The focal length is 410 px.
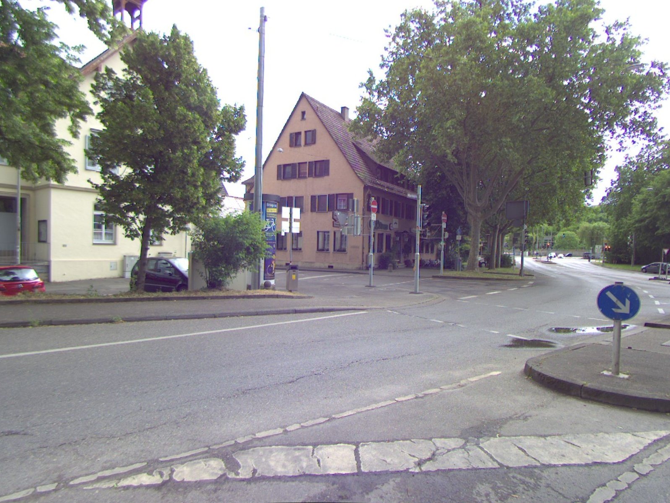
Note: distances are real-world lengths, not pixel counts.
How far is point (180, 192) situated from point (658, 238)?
72.7 meters

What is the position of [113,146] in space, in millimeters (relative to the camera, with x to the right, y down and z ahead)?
(-5384, -2449, 9818)

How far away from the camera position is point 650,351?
617 centimetres

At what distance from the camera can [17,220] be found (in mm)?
18614

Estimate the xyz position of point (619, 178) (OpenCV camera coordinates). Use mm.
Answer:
(50438, -12391, 75301)

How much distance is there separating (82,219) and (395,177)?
27706 mm

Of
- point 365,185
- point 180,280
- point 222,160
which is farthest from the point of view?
point 365,185

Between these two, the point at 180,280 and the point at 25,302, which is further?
the point at 180,280

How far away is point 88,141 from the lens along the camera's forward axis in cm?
1039

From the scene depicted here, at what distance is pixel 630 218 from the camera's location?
209 feet

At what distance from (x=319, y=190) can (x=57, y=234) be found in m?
19.5

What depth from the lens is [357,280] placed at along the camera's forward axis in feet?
71.8

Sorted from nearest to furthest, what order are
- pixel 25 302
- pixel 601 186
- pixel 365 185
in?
1. pixel 25 302
2. pixel 365 185
3. pixel 601 186

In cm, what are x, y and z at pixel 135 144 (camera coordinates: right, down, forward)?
(-485, -249, 983)

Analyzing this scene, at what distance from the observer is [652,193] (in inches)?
2364

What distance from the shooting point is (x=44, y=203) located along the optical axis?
20043 mm

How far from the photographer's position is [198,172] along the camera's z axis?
10.8m

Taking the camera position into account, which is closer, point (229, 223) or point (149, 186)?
point (149, 186)

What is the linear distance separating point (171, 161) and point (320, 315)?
16.1 feet

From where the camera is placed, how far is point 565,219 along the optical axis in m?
52.6

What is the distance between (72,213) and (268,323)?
57.2 feet

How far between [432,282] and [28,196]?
70.8ft

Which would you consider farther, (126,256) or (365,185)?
(365,185)
